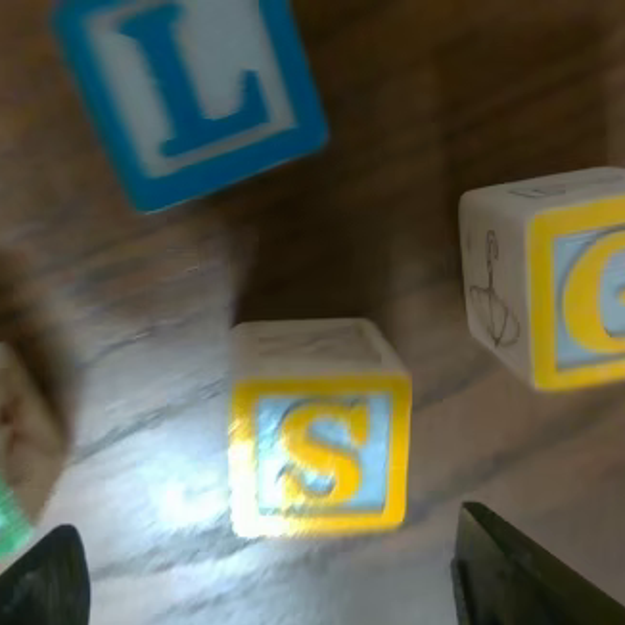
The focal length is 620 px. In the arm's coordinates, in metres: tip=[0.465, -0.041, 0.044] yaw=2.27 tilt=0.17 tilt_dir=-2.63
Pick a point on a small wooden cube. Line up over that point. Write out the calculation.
Small wooden cube: at (321, 415)
Going straight down, the gripper lands at: (249, 521)
Gap right in the picture ~ 0.011 m
Gap up in the picture ~ 0.021 m
Picture right, in the arm's axes = (cos(yaw), sin(yaw)) = (cos(2.27), sin(2.27)) = (-0.644, 0.765)
Picture up, in the arm's axes = (-sin(yaw), cos(yaw)) = (-0.765, -0.644)
Move = gap right * picture right + gap up * picture up = 0.011 * (-0.644, 0.765) + 0.021 * (-0.765, -0.644) = (-0.023, -0.005) m
New position = tip + move = (0.465, -0.041) + (-0.023, -0.005) = (0.442, -0.046) m
Distance to move = sqrt((-0.023)**2 + (-0.005)**2) = 0.024 m
Already lined up (within 0.02 m)? 0.024 >= 0.02, so no
